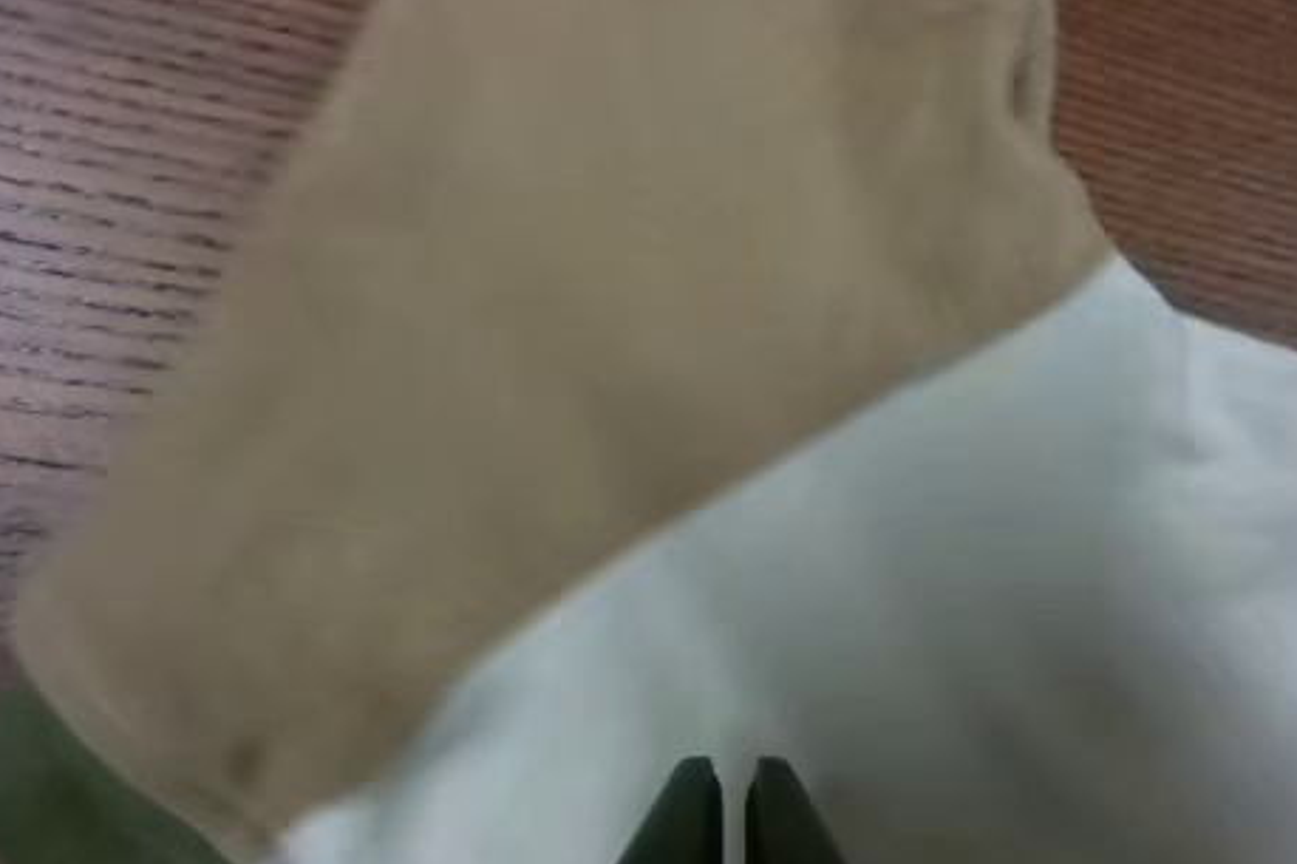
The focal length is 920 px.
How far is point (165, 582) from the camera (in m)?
0.10
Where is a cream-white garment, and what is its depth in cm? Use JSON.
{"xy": [1168, 618], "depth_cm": 14.5}
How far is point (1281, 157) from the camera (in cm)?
14.5
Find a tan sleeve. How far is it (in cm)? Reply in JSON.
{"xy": [675, 194], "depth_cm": 11.9}
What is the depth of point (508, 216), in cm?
11.4
